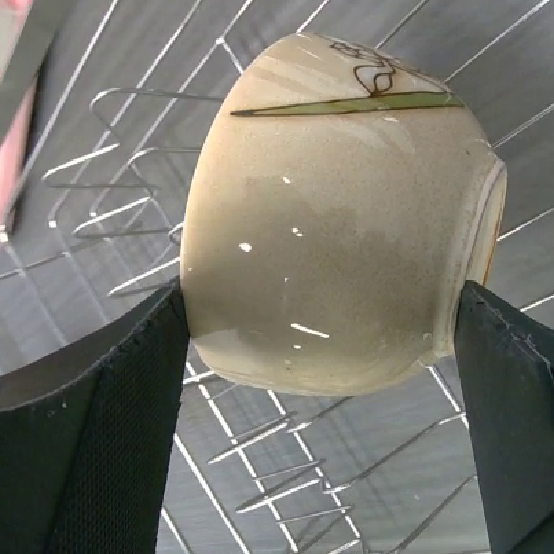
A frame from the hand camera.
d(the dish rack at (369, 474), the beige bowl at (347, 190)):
10 inches
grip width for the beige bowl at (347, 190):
3 inches
